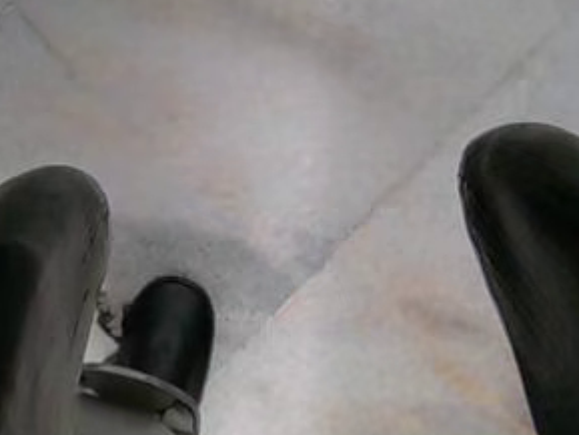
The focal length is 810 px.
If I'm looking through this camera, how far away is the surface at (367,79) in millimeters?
625
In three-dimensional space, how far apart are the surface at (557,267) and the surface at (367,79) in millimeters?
555
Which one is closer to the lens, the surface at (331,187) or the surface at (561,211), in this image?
surface at (561,211)
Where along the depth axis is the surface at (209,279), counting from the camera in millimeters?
640
